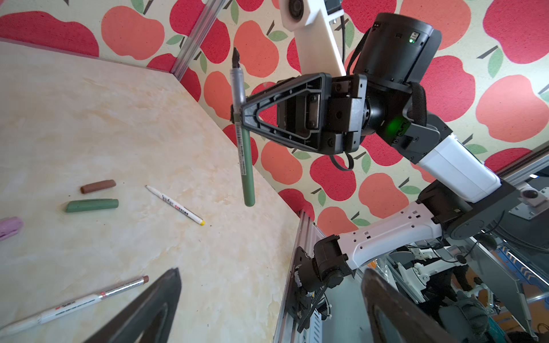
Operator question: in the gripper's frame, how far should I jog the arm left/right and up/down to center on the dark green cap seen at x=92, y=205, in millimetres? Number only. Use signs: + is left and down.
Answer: 256, 84
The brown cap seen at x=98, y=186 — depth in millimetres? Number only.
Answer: 302
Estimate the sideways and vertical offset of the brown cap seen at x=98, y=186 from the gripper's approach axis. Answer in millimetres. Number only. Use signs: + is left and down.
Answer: 267, 73
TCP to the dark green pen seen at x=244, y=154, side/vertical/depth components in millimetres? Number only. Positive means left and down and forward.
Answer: 20, -24, 89
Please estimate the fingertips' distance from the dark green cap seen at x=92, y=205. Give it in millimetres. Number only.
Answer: 318
